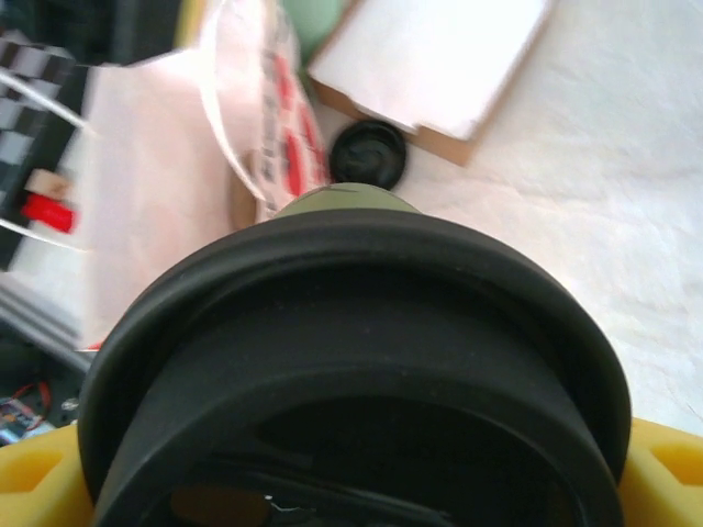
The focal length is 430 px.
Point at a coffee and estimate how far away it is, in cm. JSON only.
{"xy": [352, 331], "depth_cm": 4.9}
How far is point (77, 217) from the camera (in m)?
0.570
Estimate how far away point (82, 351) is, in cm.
53.5
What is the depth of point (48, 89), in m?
0.573
